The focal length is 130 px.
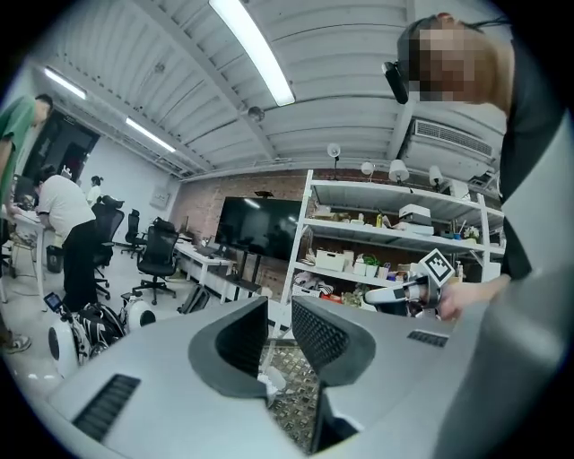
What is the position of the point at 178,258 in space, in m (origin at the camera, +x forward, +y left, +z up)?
(1.711, 1.614, -0.434)

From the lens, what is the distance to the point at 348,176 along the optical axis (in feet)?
6.17

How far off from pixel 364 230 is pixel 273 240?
0.96m

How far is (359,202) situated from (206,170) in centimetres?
361.0

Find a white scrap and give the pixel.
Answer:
(267, 382)

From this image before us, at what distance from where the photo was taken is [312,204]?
6.020ft

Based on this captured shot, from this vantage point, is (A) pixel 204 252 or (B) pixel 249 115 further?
(A) pixel 204 252

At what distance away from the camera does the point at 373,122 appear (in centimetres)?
128.7

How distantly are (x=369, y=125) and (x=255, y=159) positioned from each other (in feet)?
7.40

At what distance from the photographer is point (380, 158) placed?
6.017 feet

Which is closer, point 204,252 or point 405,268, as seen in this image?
point 405,268

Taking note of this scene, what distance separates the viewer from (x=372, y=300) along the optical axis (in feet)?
0.69

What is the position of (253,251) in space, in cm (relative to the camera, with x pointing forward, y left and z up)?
(160.7, 38.2, -26.2)

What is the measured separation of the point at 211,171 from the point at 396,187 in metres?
3.71

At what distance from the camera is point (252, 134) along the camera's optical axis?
1794 millimetres

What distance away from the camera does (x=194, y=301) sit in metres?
1.38

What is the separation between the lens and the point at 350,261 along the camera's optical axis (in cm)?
109.5

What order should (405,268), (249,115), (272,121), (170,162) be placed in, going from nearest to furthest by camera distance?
(405,268), (249,115), (272,121), (170,162)
